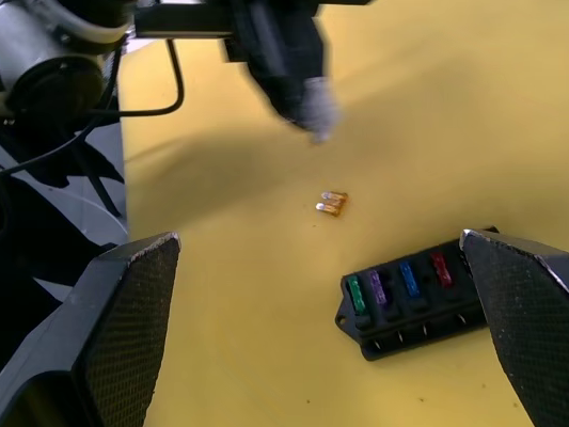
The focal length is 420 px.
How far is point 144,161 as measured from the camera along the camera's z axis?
38.8cm

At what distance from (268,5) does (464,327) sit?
0.181 metres

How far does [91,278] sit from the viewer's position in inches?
2.77

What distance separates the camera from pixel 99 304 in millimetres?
65

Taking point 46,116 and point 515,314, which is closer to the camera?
point 515,314

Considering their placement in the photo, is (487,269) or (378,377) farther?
(378,377)

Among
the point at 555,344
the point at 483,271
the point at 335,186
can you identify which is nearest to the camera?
the point at 555,344

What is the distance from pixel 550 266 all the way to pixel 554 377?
19 mm

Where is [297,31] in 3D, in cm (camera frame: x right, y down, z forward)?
(0.6, -7.9, 17.5)

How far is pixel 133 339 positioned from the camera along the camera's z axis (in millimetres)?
73

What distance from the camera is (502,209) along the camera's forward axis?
24.2 cm

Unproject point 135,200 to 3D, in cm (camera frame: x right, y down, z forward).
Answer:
(-13.5, -1.2, 36.9)

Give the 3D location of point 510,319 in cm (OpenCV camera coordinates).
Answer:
(4.6, 2.2, 8.3)

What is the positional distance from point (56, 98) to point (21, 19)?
53 millimetres

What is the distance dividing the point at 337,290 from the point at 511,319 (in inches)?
6.95

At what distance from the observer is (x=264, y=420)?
0.772ft

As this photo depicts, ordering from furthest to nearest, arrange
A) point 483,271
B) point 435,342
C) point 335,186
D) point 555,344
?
point 335,186 → point 435,342 → point 483,271 → point 555,344

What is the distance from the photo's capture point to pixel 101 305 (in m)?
0.064

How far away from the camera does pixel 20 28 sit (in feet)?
0.863

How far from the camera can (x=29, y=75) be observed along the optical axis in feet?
0.871

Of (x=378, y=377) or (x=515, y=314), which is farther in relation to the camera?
(x=378, y=377)

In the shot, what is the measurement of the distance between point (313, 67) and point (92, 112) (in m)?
0.230
